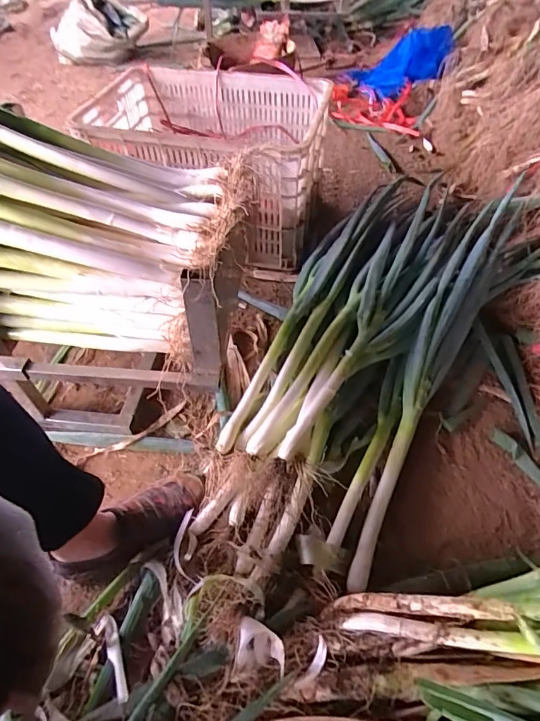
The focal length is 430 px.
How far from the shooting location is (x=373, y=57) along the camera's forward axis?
1.658m

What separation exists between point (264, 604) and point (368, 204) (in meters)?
0.898

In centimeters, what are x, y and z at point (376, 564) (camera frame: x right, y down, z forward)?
(15.4, 29.4, 62.5)

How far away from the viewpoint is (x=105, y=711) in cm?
49.4

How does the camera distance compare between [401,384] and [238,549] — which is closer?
[238,549]

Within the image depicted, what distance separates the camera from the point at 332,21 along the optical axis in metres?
1.666

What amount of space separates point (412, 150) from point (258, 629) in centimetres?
130.3

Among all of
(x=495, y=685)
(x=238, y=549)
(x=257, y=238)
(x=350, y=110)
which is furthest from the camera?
(x=350, y=110)

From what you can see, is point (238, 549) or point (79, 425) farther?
point (79, 425)

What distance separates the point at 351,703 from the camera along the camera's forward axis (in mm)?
487

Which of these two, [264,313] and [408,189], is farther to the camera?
[408,189]

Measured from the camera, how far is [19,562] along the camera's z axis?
0.218 m

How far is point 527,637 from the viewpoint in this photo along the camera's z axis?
447 millimetres

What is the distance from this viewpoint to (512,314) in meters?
0.895

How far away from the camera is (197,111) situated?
3.553 ft

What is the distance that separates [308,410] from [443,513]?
0.269 m

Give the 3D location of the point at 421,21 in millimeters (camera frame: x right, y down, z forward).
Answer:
(542, -1208, 1551)

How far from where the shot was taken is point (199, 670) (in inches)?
20.28

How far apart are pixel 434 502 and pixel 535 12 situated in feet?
4.291

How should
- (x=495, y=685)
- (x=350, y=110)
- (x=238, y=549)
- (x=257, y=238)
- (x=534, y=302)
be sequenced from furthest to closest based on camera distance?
(x=350, y=110)
(x=257, y=238)
(x=534, y=302)
(x=238, y=549)
(x=495, y=685)

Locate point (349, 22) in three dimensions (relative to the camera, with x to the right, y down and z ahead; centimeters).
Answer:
(31.3, -132.4, 170.2)

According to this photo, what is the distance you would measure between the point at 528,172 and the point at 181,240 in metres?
0.903

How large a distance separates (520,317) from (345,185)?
605 mm
